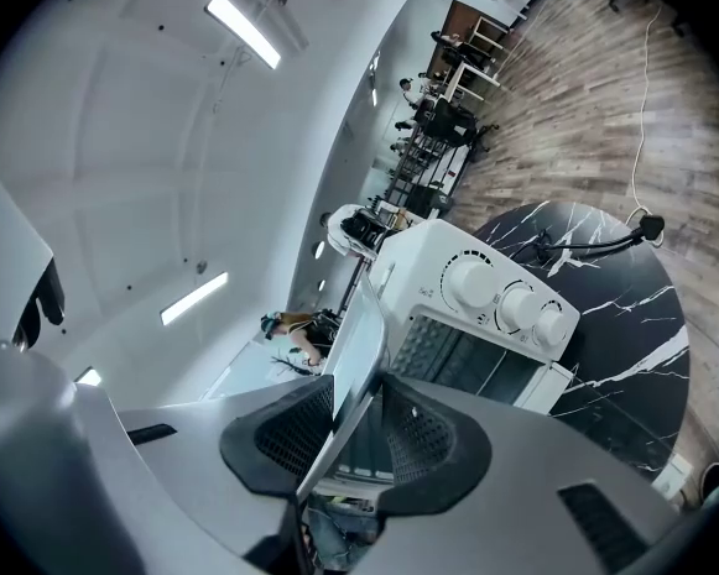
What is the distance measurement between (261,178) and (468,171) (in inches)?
133.47

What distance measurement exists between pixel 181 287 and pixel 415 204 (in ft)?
14.230

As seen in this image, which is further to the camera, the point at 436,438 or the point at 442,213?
the point at 442,213

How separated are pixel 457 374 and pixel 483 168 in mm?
2679

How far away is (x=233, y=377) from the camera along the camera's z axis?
255.2 cm

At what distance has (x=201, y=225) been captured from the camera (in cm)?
251.3

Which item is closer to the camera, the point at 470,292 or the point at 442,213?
the point at 470,292

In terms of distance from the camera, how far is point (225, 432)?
4.6 centimetres

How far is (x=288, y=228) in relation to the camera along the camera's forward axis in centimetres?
337.3

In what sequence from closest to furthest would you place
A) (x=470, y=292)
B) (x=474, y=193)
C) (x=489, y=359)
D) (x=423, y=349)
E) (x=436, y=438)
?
(x=436, y=438) → (x=470, y=292) → (x=489, y=359) → (x=423, y=349) → (x=474, y=193)

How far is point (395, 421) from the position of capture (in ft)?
0.296

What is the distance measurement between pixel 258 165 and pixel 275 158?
1.049 ft

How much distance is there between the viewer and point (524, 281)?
0.142 metres

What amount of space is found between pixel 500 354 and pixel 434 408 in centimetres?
28.3

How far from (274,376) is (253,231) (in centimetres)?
274.1

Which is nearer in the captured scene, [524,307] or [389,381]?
[389,381]

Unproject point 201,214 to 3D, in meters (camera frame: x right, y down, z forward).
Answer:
(-2.599, -1.211, 2.415)

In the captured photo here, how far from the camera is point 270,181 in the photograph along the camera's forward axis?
9.483ft

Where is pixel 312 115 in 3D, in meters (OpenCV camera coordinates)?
(-0.751, -2.815, 2.378)

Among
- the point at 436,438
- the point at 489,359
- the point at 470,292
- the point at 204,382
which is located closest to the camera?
the point at 436,438

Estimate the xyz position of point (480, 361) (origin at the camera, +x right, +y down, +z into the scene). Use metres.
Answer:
(0.221, 0.135, 0.295)

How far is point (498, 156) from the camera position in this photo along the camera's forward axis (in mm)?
1620

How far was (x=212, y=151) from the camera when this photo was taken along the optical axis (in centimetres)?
199.7
